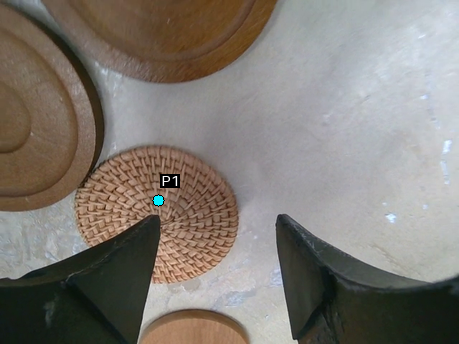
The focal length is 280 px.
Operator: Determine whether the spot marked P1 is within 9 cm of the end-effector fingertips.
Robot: yes
